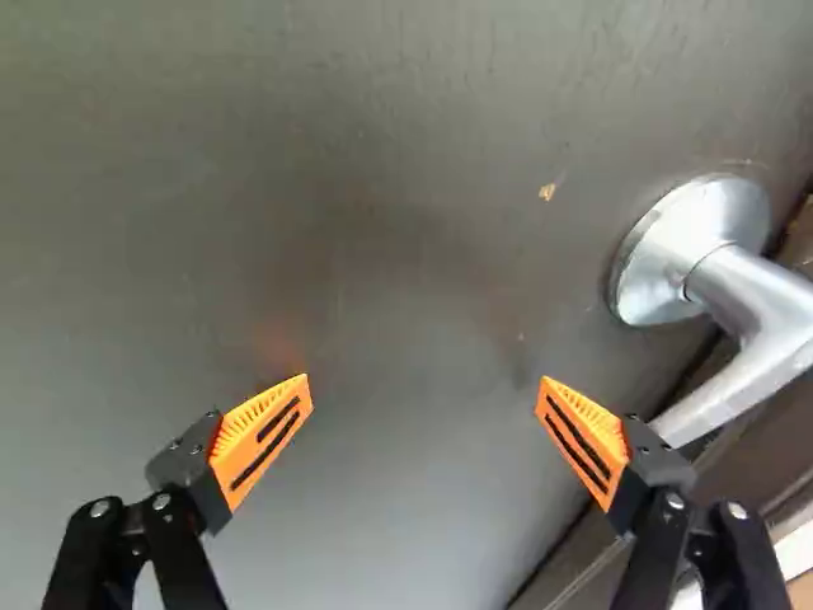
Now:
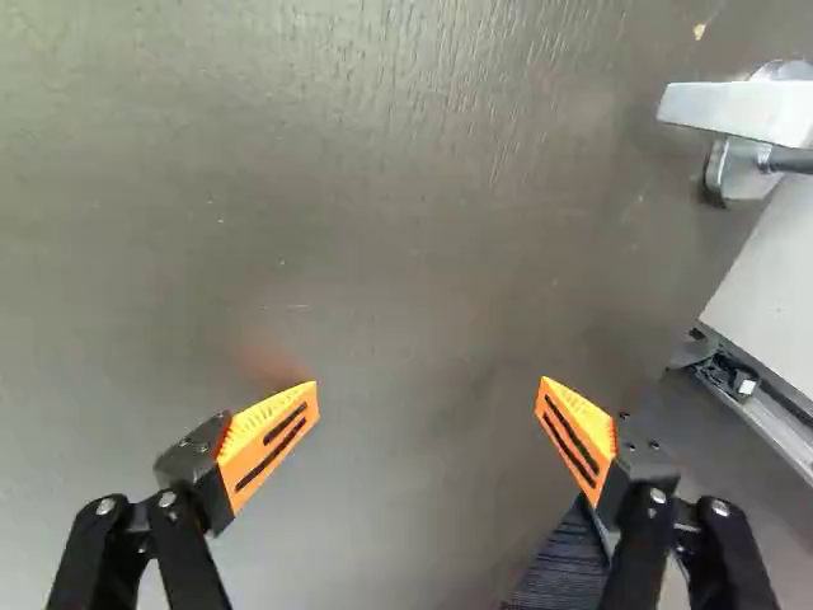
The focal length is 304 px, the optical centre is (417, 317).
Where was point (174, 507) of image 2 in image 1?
on the gripper
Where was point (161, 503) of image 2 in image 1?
on the gripper
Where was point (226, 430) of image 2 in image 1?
moved
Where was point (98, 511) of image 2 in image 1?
on the gripper
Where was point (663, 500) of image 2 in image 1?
on the gripper
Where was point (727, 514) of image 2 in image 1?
on the gripper
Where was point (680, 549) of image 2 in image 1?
on the gripper
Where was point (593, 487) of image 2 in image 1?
on the gripper
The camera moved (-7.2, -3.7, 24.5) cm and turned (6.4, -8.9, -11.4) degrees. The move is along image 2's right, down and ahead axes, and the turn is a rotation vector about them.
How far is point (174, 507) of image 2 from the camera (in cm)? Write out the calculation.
Same point in image 1: it moves with the camera, so can't triangulate
Depth ≈ 9.6 cm
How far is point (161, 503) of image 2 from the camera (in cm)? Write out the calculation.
Same point in image 1: it moves with the camera, so can't triangulate
Depth ≈ 9.6 cm
